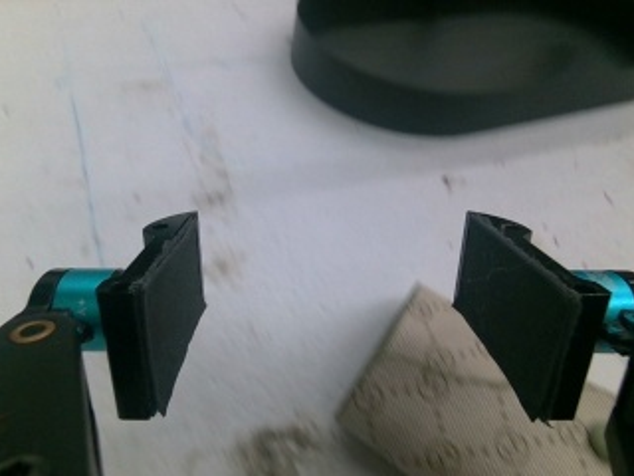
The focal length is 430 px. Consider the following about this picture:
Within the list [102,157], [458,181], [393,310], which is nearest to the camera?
[393,310]

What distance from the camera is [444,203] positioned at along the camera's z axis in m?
0.218

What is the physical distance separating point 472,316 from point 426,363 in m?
0.033

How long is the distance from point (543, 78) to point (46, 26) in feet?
1.131

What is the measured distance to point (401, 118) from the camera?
9.49 inches

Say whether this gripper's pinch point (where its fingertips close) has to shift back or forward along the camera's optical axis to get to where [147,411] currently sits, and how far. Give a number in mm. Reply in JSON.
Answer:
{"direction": "back", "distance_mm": 40}

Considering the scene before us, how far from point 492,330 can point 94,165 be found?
18.7 cm

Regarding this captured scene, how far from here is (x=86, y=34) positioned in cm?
27.2

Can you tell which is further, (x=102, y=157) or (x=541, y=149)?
(x=541, y=149)

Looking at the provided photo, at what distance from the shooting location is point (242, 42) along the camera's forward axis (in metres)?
0.292

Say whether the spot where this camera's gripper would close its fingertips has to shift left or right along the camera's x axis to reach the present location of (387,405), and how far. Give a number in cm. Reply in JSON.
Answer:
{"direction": "right", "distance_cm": 1.8}

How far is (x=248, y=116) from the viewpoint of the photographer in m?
0.240

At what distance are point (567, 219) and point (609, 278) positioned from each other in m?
0.158

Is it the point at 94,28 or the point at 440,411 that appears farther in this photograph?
the point at 94,28

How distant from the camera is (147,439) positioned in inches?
5.14

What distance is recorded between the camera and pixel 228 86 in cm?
25.6

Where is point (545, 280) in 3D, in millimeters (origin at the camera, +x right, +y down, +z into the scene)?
(41, 8, 80)

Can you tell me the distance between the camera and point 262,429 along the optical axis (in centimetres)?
13.8

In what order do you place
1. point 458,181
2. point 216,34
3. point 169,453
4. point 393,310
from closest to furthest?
point 169,453, point 393,310, point 458,181, point 216,34

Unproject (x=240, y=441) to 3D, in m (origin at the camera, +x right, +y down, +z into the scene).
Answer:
(-0.024, 0.064, 0.135)

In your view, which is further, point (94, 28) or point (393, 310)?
point (94, 28)

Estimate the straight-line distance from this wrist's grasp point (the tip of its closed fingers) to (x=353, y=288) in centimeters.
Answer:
6.6

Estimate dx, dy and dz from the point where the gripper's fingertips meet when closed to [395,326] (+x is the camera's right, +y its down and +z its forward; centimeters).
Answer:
(2.2, 2.2, 3.0)

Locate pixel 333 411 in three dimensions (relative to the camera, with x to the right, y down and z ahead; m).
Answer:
(0.006, 0.058, 0.145)

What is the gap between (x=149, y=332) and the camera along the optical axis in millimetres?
73

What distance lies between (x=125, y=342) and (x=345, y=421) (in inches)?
3.23

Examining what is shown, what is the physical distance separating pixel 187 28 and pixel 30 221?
0.607 feet
